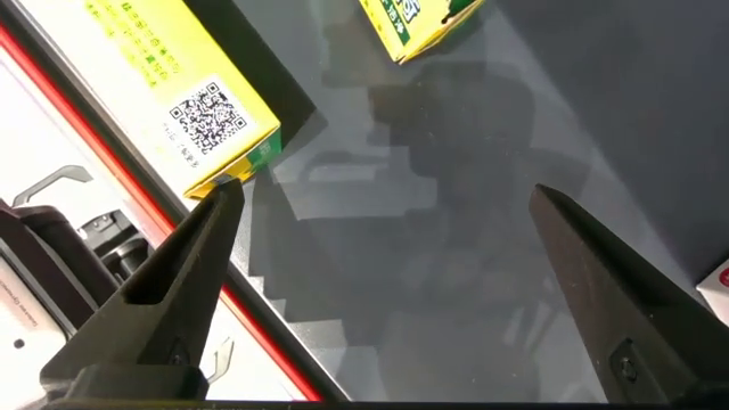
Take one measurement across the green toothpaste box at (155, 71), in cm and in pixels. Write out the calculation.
Physical size ≈ 3.4 cm
Endpoints: (108, 110), (206, 31)
Apparent size = sqrt((206 - 108)^2 + (110 - 31)^2) = 126 px
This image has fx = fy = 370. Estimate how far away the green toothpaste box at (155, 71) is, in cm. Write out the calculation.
Distance = focal length * physical size / apparent size = 370 * 3.4 / 126 = 10.0 cm
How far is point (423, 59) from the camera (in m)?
0.161
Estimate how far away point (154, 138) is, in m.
0.101
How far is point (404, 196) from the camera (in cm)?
16.5
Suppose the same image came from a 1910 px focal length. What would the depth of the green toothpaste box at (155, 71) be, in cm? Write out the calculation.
Distance = focal length * physical size / apparent size = 1910 * 3.4 / 126 = 51.5 cm
